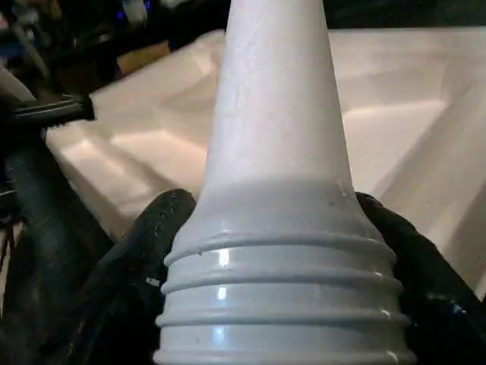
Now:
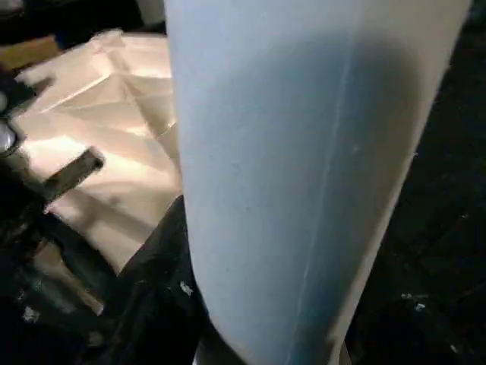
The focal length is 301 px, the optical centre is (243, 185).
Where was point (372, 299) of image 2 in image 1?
out of view
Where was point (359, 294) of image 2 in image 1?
out of view
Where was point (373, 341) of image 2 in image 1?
out of view
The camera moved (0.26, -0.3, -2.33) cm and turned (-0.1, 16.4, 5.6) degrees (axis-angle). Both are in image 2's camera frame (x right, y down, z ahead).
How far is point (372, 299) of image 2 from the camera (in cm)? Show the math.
Match in image 1: out of view, so can't triangulate
Estimated depth: about 6.5 cm
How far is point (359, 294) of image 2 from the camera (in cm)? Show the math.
Match in image 1: out of view, so can't triangulate
Estimated depth: about 6.6 cm
